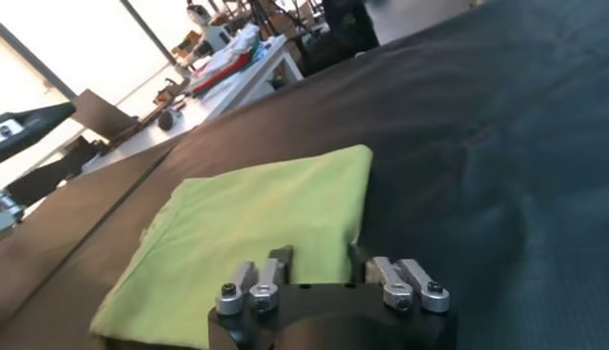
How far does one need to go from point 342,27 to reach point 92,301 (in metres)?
1.78

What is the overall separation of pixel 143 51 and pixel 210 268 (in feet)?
14.18

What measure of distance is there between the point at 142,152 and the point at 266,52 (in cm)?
54.3

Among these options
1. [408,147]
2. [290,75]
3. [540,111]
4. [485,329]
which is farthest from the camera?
[290,75]

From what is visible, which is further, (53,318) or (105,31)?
(105,31)

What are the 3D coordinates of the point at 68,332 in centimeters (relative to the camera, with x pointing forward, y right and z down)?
(39.1, -29.9, 19.1)

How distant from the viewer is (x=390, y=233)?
0.753 feet

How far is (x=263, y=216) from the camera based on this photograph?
29.5 centimetres

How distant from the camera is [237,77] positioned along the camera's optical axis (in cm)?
103.7

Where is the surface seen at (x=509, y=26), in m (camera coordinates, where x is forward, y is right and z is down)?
(0.339, 0.221, -0.169)

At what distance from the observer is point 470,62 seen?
33.1 cm

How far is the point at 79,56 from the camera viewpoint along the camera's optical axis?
3.27 metres

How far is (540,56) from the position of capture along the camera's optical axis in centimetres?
27.6

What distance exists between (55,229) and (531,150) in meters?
1.05

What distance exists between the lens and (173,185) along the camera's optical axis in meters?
0.58

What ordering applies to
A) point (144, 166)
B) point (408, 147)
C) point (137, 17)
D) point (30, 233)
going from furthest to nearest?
point (137, 17) > point (30, 233) > point (144, 166) > point (408, 147)

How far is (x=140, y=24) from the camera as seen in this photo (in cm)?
377.0

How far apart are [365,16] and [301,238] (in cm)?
193.7

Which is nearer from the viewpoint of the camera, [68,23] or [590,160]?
[590,160]

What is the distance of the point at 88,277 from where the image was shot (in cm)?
48.9

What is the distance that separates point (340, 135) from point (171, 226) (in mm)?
232

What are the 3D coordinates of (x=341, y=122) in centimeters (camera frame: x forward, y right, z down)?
(39.3, 4.3, -7.3)

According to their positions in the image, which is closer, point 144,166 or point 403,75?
point 403,75
